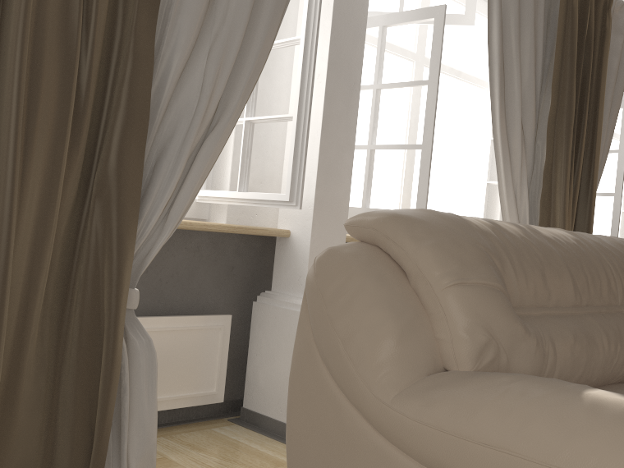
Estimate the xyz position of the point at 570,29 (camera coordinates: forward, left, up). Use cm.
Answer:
(326, -118, 93)

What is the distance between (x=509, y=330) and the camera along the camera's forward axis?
5.34 ft

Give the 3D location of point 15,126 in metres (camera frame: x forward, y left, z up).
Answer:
(1.58, 0.63, 0.23)

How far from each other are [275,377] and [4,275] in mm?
1469

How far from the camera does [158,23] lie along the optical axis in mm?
1956

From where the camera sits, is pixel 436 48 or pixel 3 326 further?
pixel 436 48

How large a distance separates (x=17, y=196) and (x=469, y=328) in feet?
3.35

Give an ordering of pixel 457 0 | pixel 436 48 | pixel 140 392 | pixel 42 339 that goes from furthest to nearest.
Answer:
pixel 457 0
pixel 436 48
pixel 140 392
pixel 42 339

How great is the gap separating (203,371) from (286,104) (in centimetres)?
119

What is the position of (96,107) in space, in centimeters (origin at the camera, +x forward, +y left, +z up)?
(183, 53, 31)

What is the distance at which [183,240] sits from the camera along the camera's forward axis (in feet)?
9.44

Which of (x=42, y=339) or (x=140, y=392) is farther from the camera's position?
(x=140, y=392)

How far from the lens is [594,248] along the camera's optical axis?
228 cm

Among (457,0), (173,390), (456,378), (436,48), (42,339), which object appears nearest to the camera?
(456,378)

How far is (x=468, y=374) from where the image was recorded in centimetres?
153

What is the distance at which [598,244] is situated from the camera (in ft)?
7.71

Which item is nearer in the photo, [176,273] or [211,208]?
[176,273]

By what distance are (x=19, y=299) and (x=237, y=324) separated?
1.49 meters

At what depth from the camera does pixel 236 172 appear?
3.03m

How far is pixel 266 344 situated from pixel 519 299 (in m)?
1.34

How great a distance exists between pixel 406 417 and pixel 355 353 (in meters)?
0.20

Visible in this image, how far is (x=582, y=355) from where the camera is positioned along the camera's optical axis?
1840 millimetres

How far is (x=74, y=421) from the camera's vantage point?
1.80 m
